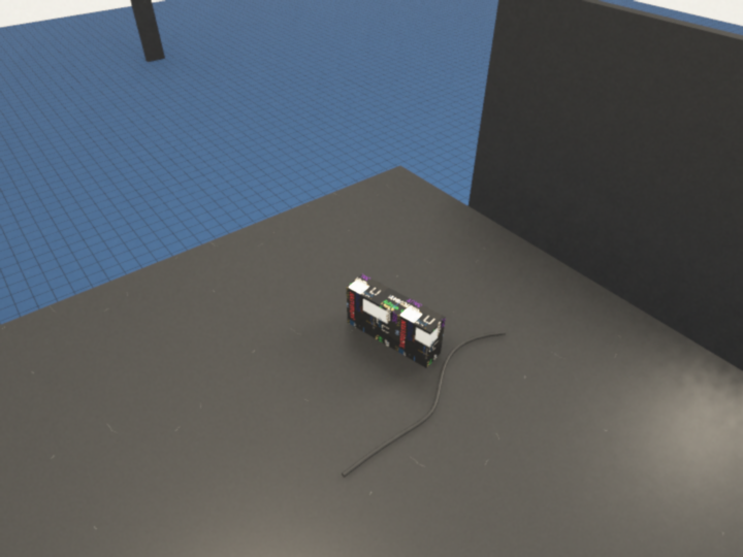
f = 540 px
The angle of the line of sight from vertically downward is 49°.
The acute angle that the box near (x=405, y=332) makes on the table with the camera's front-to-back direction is 52°.
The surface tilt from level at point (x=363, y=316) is 90°.
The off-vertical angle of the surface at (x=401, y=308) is 89°.
